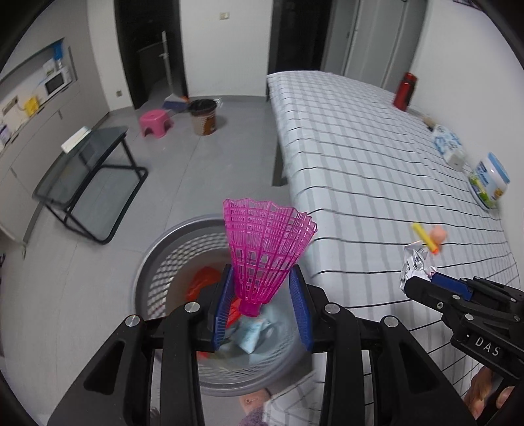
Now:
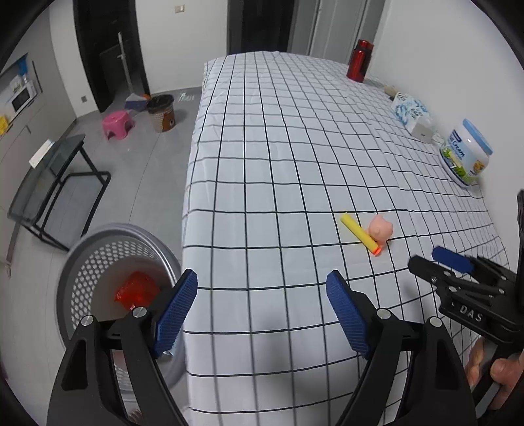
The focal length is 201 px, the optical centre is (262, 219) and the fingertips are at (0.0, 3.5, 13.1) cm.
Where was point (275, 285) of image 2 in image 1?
[383, 270]
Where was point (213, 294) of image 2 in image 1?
[348, 276]
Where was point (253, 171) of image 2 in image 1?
[352, 184]
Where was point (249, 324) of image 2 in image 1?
[371, 299]
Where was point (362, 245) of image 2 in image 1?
[426, 246]
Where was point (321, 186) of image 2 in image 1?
[397, 202]
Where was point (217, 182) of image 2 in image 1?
[330, 189]
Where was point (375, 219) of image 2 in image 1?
[434, 228]
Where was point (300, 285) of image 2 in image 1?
[397, 271]
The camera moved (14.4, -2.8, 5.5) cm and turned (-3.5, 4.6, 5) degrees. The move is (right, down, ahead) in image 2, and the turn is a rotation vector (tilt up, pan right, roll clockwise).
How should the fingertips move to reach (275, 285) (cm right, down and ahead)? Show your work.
In image 1: (383, 270)
Lens distortion: too large to triangulate
Depth: about 20.9 cm
Right of the camera: about 1.4 cm
Down from the camera: about 7.2 cm
From the fingertips = (right, down, depth) - fingertips = (1.4, 7.2, 20.9) - (0.0, 3.5, 13.1) = (1.4, 3.7, 7.8) cm
Between the fingers? no
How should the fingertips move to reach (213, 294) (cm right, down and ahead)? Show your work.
In image 1: (348, 276)
Lens distortion: too large to triangulate
Depth: about 19.5 cm
Right of the camera: about -5.1 cm
Down from the camera: about 7.9 cm
From the fingertips = (right, down, depth) - fingertips = (-5.1, 7.9, 19.5) - (0.0, 3.5, 13.1) = (-5.1, 4.4, 6.4) cm
Between the fingers? no
